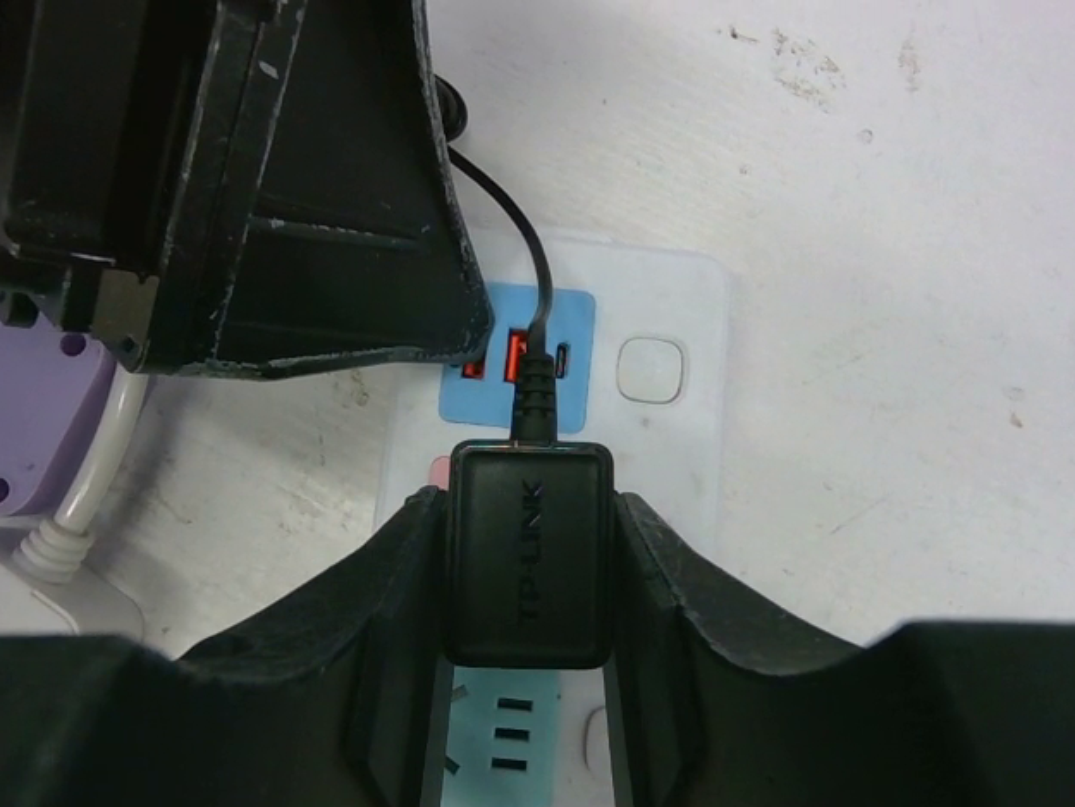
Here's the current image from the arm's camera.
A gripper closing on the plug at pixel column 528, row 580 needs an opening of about 0.024 metres.
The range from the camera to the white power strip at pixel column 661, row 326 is 0.167 metres.
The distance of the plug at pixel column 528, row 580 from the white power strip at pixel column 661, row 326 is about 0.077 metres.
